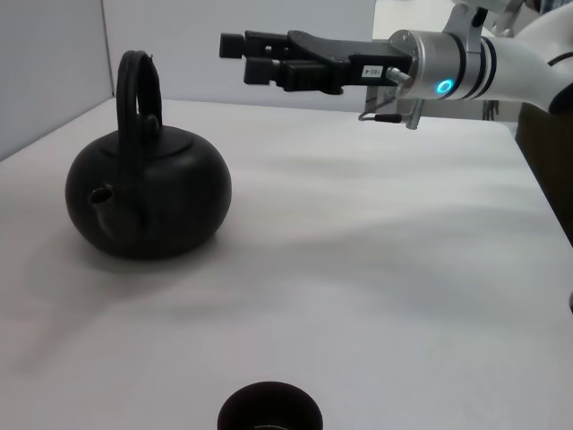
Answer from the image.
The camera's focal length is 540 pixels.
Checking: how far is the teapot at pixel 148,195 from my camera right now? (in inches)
15.7
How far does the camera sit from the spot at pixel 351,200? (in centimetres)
55.3
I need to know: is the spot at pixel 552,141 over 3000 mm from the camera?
nope
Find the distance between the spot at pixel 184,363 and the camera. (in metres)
0.345
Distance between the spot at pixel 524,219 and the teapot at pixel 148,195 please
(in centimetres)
34.7
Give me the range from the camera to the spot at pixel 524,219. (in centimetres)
51.8
